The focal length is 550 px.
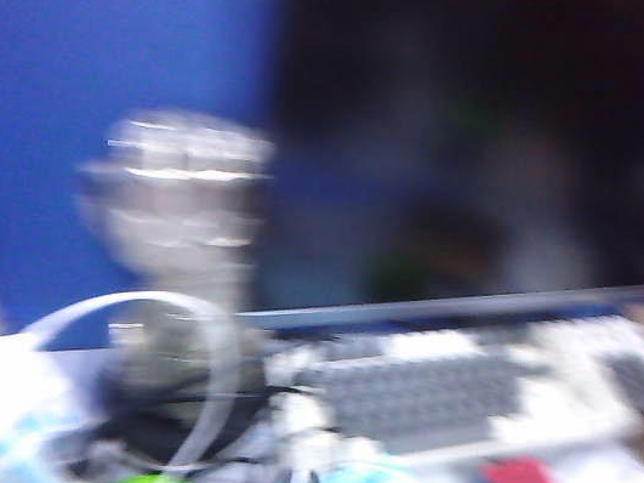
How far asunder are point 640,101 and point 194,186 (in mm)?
297

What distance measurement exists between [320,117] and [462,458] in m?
0.355

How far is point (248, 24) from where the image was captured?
29.0 centimetres

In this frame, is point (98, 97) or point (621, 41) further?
point (98, 97)

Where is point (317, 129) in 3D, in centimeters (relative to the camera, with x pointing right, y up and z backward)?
(-0.3, 6.3, -31.1)

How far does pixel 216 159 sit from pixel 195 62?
62 mm

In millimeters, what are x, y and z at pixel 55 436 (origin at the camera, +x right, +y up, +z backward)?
(-191, -140, -405)

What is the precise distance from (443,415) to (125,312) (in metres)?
0.299

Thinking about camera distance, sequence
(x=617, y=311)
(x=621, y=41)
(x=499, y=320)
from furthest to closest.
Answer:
(x=617, y=311), (x=499, y=320), (x=621, y=41)

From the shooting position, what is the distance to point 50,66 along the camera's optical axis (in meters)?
0.361

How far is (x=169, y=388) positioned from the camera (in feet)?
1.507

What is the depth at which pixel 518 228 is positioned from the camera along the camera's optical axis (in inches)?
15.37

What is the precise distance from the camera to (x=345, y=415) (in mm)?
497

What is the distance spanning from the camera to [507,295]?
436mm

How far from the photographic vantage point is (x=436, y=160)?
1.114 ft

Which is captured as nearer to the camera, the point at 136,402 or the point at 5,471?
the point at 5,471

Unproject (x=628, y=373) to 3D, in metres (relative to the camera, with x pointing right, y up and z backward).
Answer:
(0.339, -0.146, -0.591)

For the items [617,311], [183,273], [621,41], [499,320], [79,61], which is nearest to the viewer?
[621,41]

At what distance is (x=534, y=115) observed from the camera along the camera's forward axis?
33.5cm

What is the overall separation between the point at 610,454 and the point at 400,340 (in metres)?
0.240

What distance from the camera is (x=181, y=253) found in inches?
15.87

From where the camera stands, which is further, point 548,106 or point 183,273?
point 183,273

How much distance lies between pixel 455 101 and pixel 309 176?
9.5 centimetres
